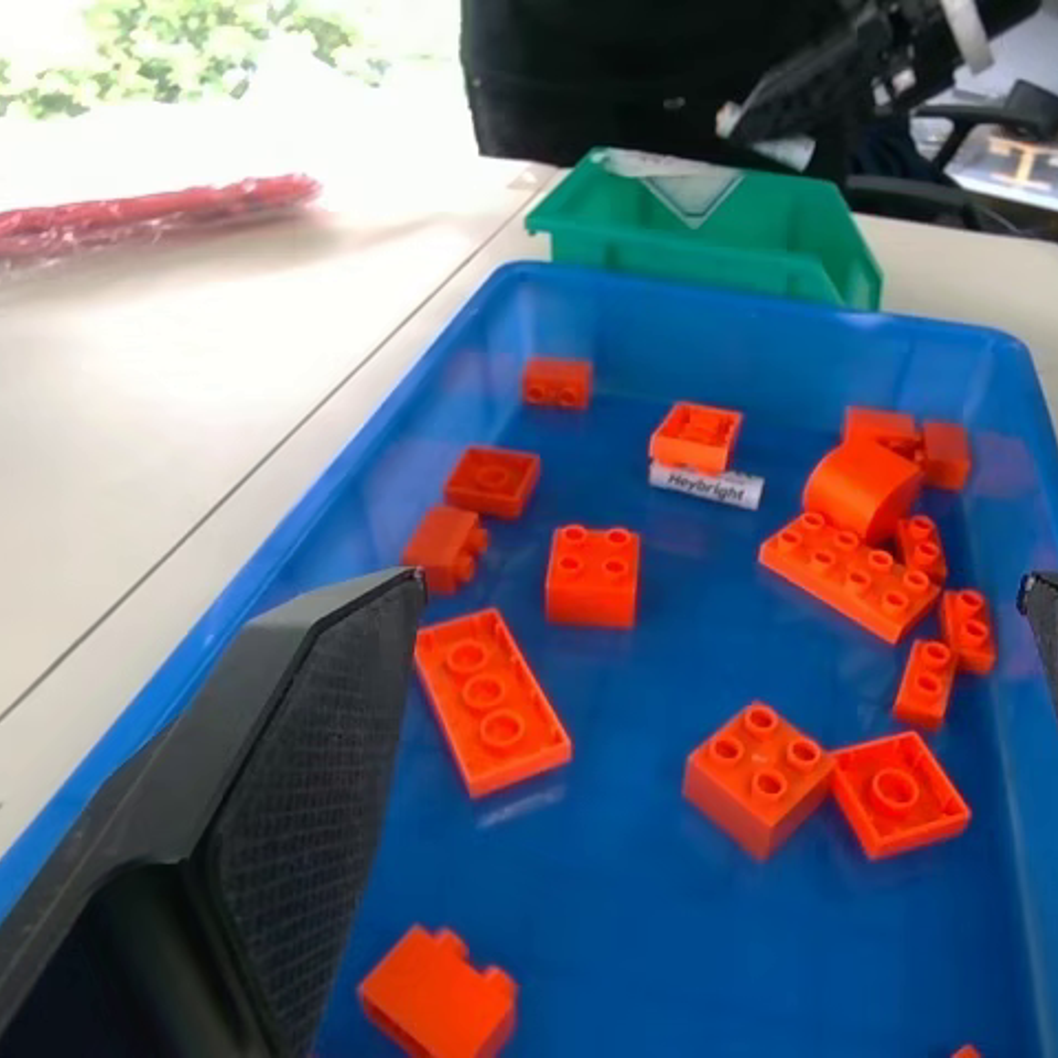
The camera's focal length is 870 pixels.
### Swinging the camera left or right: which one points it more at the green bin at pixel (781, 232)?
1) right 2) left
1) right

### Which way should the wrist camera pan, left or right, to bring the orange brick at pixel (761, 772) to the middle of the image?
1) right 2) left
1) right

